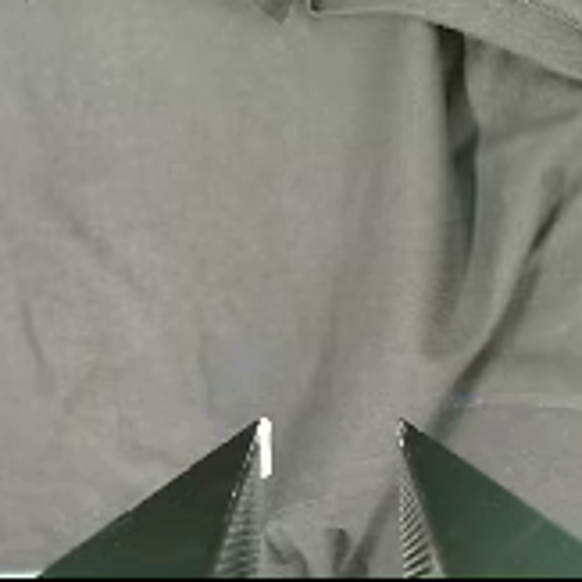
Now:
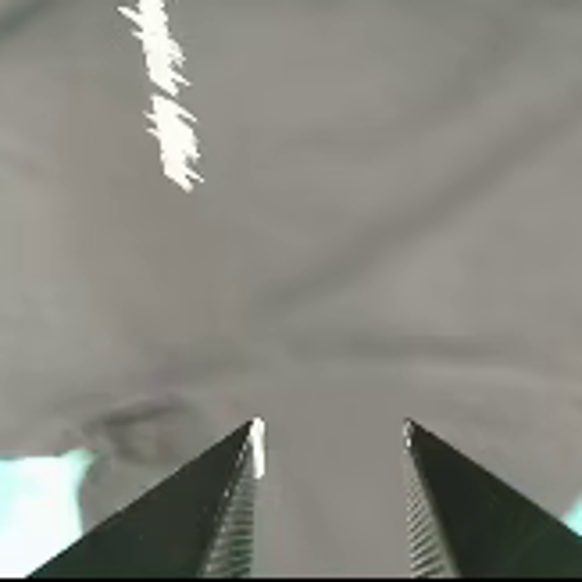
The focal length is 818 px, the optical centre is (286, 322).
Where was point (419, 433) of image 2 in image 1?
on the gripper
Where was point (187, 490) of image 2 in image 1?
on the gripper
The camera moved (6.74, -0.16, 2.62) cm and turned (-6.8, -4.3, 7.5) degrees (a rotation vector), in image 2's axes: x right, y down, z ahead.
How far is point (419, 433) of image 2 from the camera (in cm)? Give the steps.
In image 1: it moves with the camera, so can't triangulate
Depth ≈ 16.0 cm
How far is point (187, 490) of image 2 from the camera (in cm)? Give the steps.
In image 1: it moves with the camera, so can't triangulate
Depth ≈ 13.1 cm
